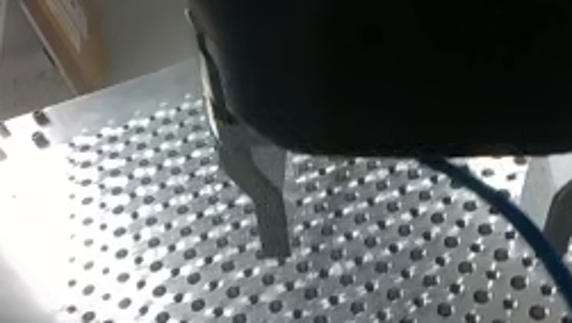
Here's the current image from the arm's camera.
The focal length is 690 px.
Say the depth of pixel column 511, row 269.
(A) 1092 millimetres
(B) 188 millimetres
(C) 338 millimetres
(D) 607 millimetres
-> C
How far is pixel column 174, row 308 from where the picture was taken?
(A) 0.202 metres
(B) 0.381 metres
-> B
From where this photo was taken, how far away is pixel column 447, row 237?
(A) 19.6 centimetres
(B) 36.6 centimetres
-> B
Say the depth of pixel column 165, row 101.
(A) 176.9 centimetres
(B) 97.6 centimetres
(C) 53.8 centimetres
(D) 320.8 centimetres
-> C
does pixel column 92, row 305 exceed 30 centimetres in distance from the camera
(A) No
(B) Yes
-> B
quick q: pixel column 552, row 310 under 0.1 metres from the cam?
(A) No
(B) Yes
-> A
